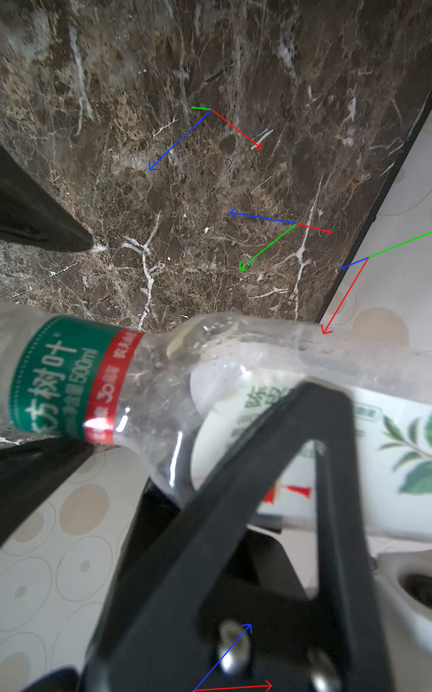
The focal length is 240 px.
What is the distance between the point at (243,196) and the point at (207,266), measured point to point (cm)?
9.4
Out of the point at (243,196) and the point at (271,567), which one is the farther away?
point at (243,196)
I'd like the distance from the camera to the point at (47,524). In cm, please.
56.5
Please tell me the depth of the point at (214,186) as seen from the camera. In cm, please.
27.2
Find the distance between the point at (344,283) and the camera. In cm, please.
47.7
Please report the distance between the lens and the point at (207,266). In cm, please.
33.9
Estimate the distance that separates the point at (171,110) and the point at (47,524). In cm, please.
79.7
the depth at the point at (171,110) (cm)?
21.7
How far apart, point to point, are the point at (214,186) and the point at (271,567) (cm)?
32.0
